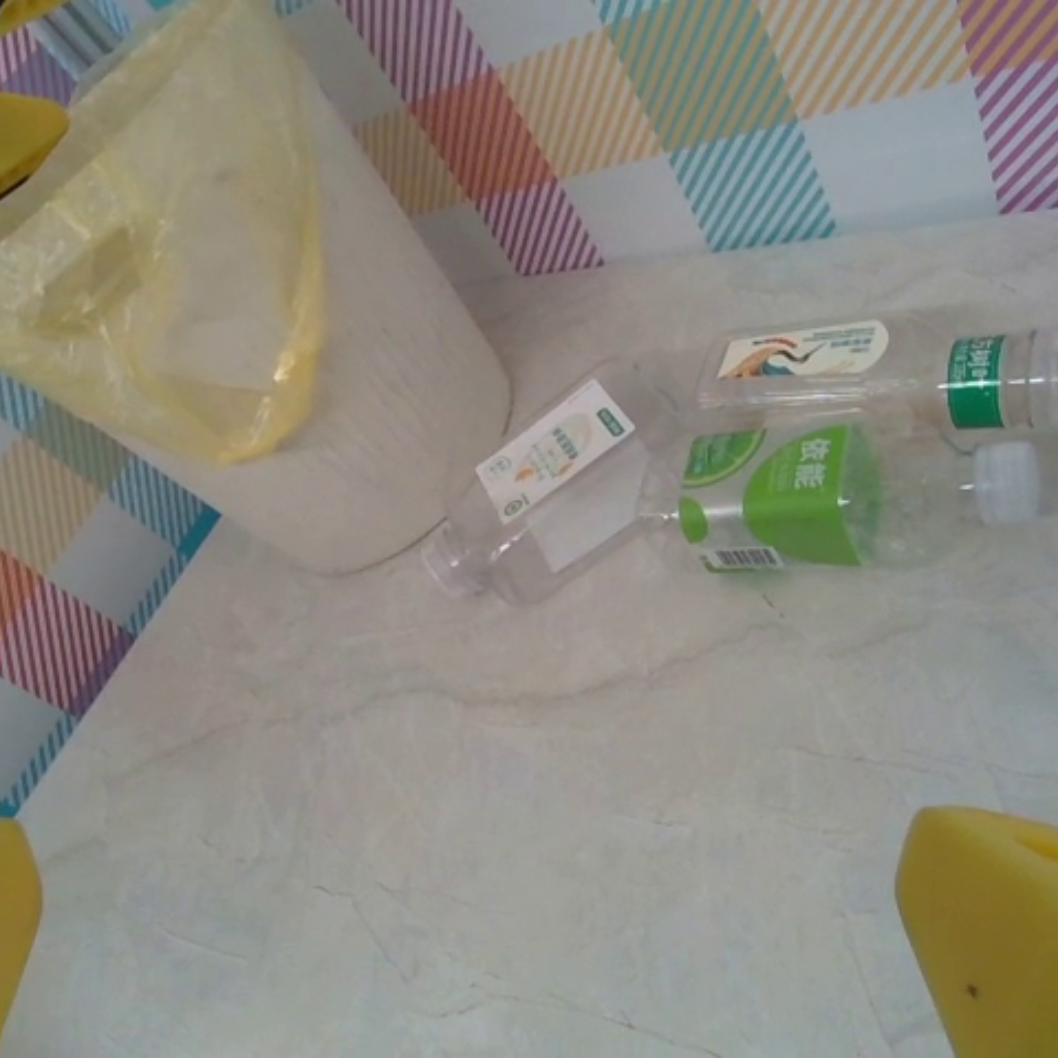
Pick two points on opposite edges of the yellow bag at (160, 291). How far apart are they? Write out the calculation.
True size ~ 19.4 cm
Endpoints: (59, 401), (309, 133)
Size in the image = sqrt((309 - 59)**2 + (401 - 133)**2) = 367 px
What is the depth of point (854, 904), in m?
0.31
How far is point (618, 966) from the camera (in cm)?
34.9
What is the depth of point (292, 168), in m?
0.44
